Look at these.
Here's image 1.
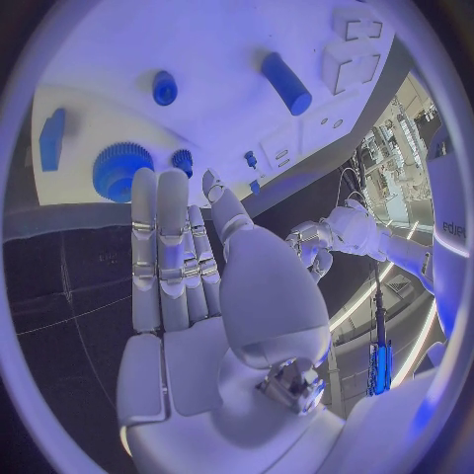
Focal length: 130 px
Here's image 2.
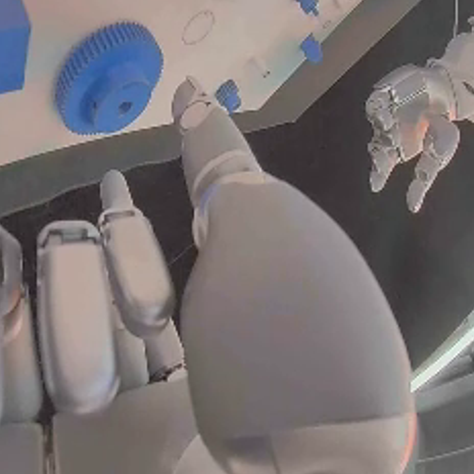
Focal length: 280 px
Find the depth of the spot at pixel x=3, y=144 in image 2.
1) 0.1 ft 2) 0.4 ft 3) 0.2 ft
2
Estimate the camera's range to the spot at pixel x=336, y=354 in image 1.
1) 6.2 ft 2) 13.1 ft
1
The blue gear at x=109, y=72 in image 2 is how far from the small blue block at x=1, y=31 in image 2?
0.2 ft
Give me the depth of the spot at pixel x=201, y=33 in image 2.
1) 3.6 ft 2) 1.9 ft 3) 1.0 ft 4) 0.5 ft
4
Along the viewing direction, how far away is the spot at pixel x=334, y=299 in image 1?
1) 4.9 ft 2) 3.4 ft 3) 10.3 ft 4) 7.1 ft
2
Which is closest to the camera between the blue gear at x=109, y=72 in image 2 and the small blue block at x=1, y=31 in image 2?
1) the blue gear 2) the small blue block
2
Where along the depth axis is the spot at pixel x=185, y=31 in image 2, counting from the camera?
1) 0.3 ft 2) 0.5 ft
2
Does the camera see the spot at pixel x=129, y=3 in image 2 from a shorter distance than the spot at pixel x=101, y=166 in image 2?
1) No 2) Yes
2
